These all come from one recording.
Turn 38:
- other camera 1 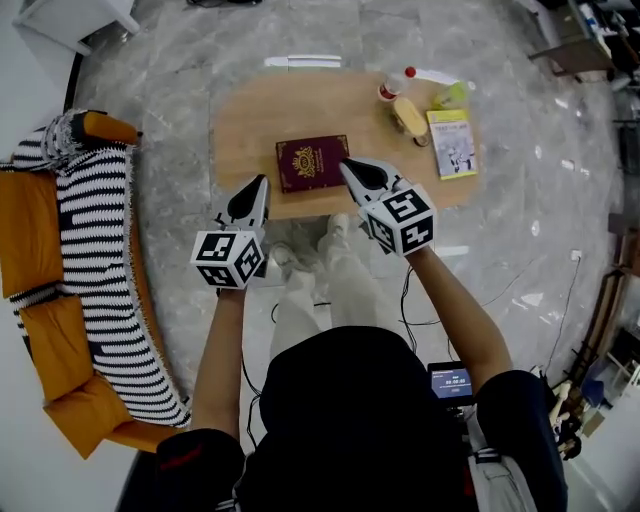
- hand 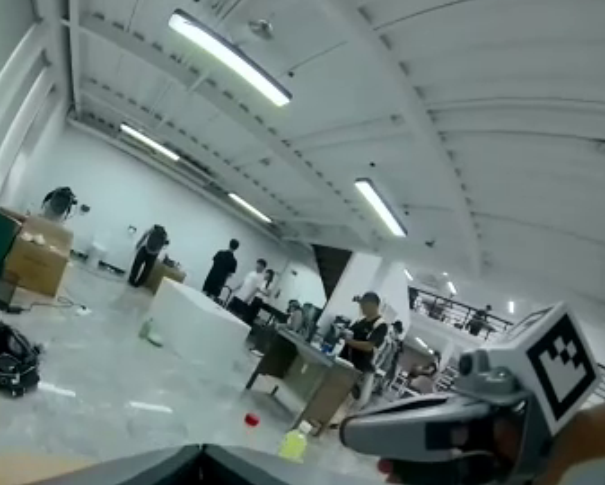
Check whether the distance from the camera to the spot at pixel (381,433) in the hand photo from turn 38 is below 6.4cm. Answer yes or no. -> No.
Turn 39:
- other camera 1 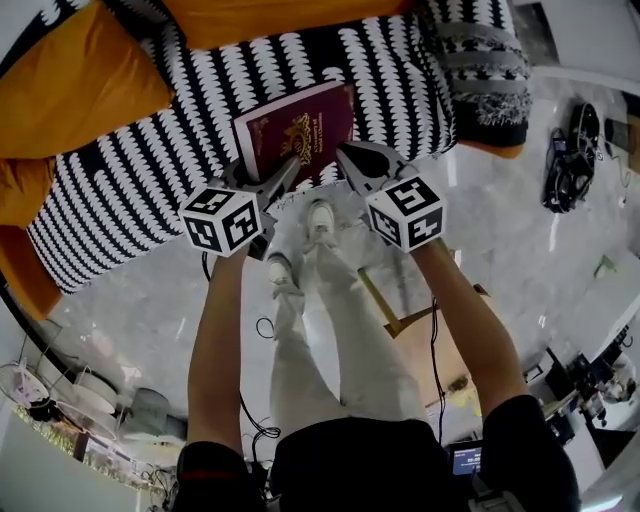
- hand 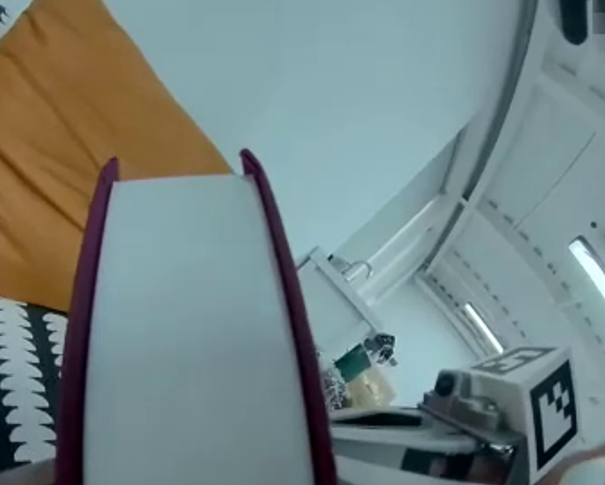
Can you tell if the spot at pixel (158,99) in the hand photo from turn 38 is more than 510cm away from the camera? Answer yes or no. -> No.
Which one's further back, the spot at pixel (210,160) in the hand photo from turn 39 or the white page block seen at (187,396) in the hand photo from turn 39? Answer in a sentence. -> Of the spot at pixel (210,160) in the hand photo from turn 39 and the white page block seen at (187,396) in the hand photo from turn 39, the more distant from the viewpoint is the spot at pixel (210,160) in the hand photo from turn 39.
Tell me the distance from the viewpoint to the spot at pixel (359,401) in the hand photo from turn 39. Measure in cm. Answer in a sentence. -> The camera is separated from the spot at pixel (359,401) in the hand photo from turn 39 by 258cm.
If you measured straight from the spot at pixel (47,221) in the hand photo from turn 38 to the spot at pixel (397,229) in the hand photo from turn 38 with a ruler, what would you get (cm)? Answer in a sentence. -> Taking depth into account, the spot at pixel (47,221) in the hand photo from turn 38 and the spot at pixel (397,229) in the hand photo from turn 38 are 424cm apart.
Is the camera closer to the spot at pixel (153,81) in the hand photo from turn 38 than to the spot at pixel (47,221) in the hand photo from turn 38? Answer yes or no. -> No.
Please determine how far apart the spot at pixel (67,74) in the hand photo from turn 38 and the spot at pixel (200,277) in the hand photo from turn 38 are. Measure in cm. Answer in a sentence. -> A straight line from the spot at pixel (67,74) in the hand photo from turn 38 to the spot at pixel (200,277) in the hand photo from turn 38 would be 425cm long.
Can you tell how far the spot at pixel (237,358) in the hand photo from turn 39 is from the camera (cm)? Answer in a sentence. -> By my estimate, the spot at pixel (237,358) in the hand photo from turn 39 is 7cm from the camera.
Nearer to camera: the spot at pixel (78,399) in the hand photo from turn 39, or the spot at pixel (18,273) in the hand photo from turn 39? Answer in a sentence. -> Between the spot at pixel (78,399) in the hand photo from turn 39 and the spot at pixel (18,273) in the hand photo from turn 39, the one closer to the camera is the spot at pixel (78,399) in the hand photo from turn 39.
